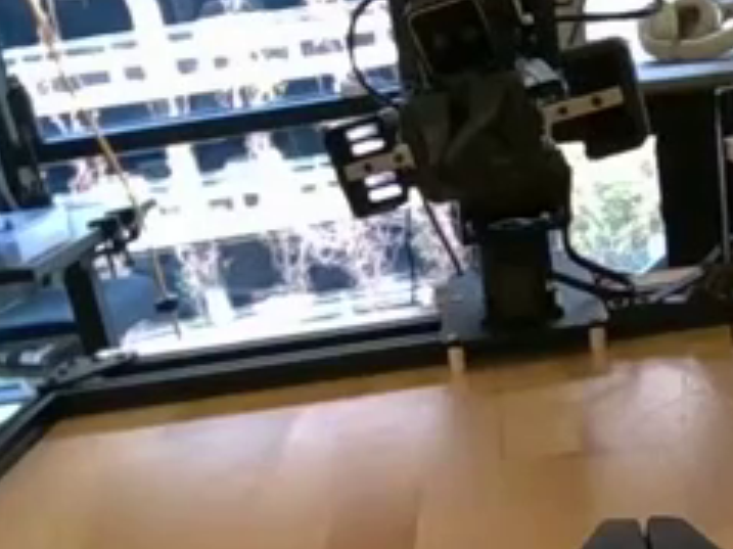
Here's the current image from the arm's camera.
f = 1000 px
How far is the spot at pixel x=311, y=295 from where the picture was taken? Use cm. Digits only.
337

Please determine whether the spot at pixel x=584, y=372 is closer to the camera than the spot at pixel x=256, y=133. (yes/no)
Yes

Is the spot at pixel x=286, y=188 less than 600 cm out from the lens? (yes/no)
Yes

